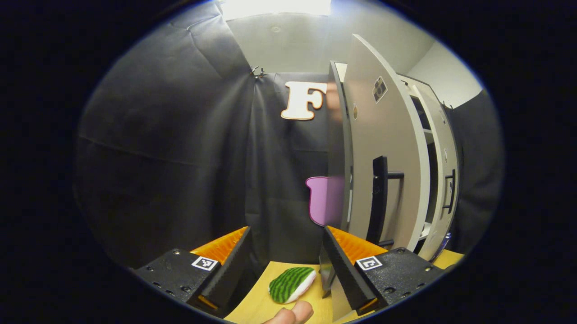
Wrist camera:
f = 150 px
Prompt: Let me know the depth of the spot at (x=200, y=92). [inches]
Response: Its depth is about 12.7 inches.

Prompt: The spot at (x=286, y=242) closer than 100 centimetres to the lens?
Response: Yes

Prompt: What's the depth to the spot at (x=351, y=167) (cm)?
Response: About 36.1 centimetres from the camera.

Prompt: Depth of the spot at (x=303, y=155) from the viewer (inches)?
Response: 28.1 inches, roughly.

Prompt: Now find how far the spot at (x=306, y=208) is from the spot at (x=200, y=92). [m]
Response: About 0.712 metres apart.

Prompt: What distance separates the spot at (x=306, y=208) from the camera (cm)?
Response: About 68.7 centimetres from the camera.

